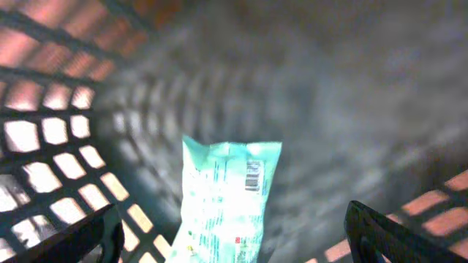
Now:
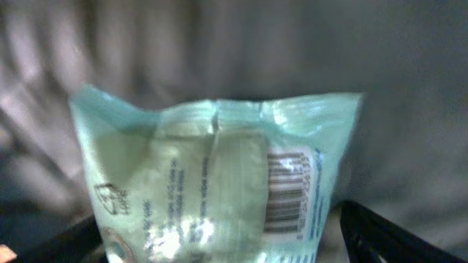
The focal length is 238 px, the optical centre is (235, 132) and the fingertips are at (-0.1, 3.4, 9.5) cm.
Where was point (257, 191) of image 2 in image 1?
[242, 174]
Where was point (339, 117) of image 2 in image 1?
[274, 150]
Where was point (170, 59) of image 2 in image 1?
[210, 126]
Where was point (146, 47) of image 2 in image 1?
[201, 121]
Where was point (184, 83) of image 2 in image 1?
[216, 135]
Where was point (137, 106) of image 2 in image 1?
[200, 143]
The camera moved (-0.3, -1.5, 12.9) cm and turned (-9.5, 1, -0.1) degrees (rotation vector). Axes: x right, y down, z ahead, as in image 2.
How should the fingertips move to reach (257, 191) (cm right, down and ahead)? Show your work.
In image 1: (242, 174)
Lens distortion: small
Corrected for the turn = (242, 174) rotated by (9.5, -1, 0.1) degrees = (238, 134)
Shift in y = 134 - 191 = -57 px
Pixels from centre = 134 - 132 = 2 px
Depth = (focal length · move down - pixels from centre · move ahead) / shift = (238 · (-1.5) - 2 · 12.9) / (-57) = (-357 - 25.8) / (-57) = -382.8 / (-57) = 6.7 cm
Right of the camera = (x - centre x) · depth / focal length = (257 - 235) · 6.7 / 238 = 0.6 cm
Down from the camera = (y - centre y) · depth / focal length = (191 - 132) · 6.7 / 238 = 1.7 cm
From the fingertips = (right, down, depth) - fingertips = (0.6, 1.7, 6.7) - (-0.1, 3.4, 9.5) = (0.7, -1.7, -2.8) cm
Between the fingers? no
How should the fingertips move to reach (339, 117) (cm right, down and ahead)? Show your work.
In image 1: (274, 150)
Lens distortion: small
Corrected for the turn = (274, 150) rotated by (9.5, -1, 0.1) degrees = (270, 111)
Shift in x = 270 - 339 = -69 px
Pixels from centre = 270 - 235 = 35 px
Depth = (focal length · move right - pixels from centre · move ahead) / shift = (238 · (-0.3) - 35 · 12.9) / (-69) = (-71.4 - 451.5) / (-69) = -522.9 / (-69) = 7.6 cm
Right of the camera = (x - centre x) · depth / focal length = (339 - 235) · 7.6 / 238 = 3.3 cm
Down from the camera = (y - centre y) · depth / focal length = (117 - 132) · 7.6 / 238 = -0.5 cm
From the fingertips = (right, down, depth) - fingertips = (3.3, -0.5, 7.6) - (-0.1, 3.4, 9.5) = (3.4, -3.9, -1.9) cm
Between the fingers? no
